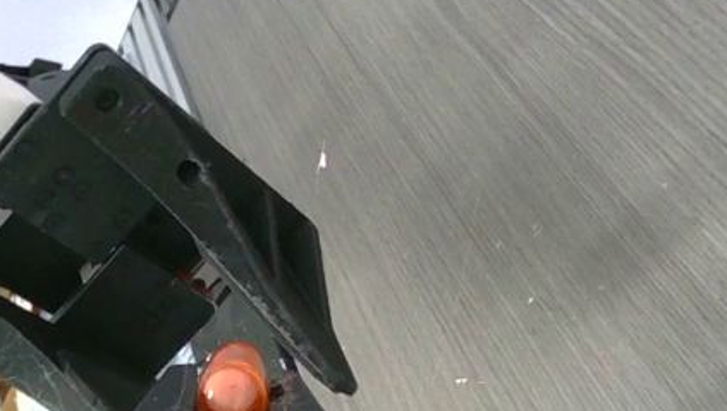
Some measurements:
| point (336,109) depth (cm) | 51.0 |
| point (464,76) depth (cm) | 42.4 |
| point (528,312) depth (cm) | 36.5 |
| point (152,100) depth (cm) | 21.5 |
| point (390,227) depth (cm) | 44.9 |
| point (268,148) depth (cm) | 57.1 |
